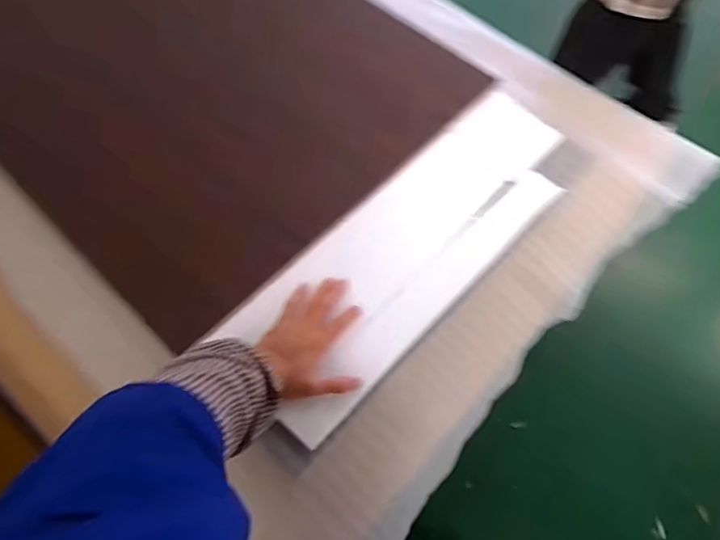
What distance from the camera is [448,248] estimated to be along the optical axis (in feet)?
2.384

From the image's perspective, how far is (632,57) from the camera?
5.142 ft

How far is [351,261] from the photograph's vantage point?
71.3 cm

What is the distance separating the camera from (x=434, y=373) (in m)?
0.664

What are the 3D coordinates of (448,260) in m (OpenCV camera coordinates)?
(0.121, -0.013, 0.718)

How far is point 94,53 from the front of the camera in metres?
1.018

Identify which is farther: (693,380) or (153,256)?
(693,380)

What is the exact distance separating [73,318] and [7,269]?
0.270 metres

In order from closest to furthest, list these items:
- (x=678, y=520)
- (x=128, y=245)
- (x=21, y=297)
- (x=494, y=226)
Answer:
(x=494, y=226) → (x=21, y=297) → (x=128, y=245) → (x=678, y=520)

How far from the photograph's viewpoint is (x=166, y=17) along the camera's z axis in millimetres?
1214

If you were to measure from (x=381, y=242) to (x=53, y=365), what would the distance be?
3.423ft

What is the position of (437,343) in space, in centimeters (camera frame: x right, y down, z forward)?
(10.0, 9.4, 67.4)

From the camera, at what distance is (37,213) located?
3.374ft

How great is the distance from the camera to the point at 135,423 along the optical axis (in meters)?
0.375

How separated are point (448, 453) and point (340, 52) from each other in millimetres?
1268

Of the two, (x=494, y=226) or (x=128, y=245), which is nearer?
(x=494, y=226)

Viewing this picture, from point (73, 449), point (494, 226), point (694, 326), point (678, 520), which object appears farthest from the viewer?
point (694, 326)

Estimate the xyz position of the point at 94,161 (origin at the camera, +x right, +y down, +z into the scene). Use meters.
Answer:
(-0.514, -0.212, 1.087)

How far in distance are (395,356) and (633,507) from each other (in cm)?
195.2

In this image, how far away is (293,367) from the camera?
63.1 centimetres

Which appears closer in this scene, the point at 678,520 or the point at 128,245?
the point at 128,245

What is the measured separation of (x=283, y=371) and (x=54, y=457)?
0.297m

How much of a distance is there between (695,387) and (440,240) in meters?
1.885
